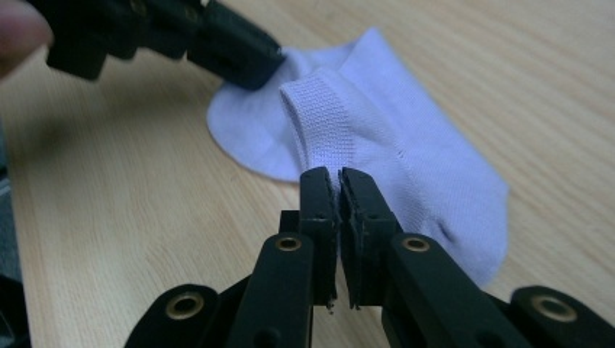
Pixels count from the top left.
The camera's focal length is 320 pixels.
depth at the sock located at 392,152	10.1 centimeters.
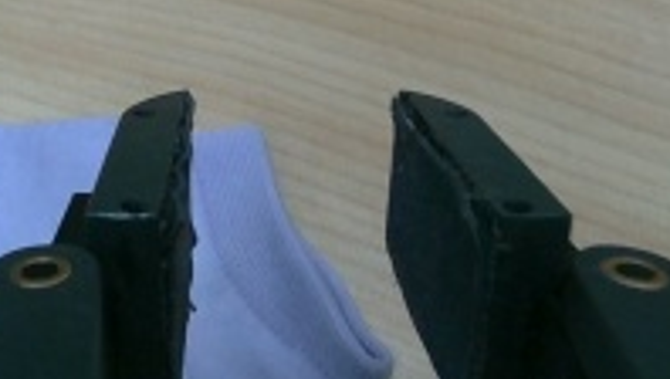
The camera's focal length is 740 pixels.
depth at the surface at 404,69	18.9 centimeters.
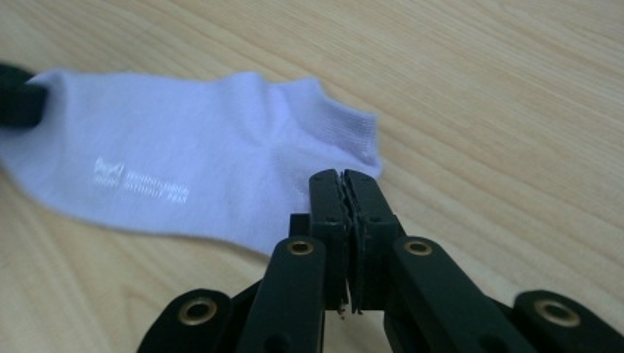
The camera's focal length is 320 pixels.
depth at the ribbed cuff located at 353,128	11.8 centimeters.
